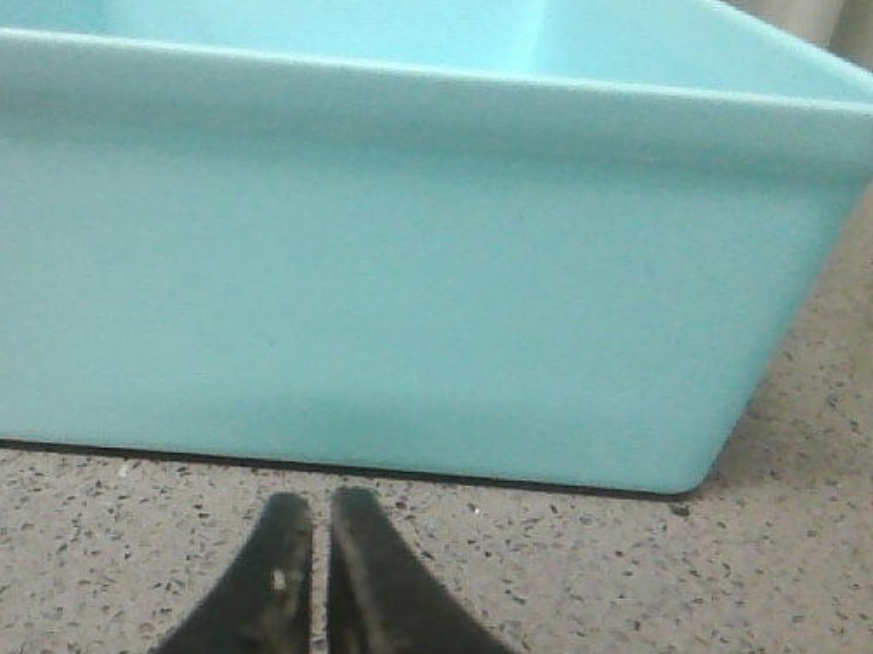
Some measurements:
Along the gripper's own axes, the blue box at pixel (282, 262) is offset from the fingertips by 0.6 centimetres left, 2.5 centimetres up and 8.1 centimetres forward.
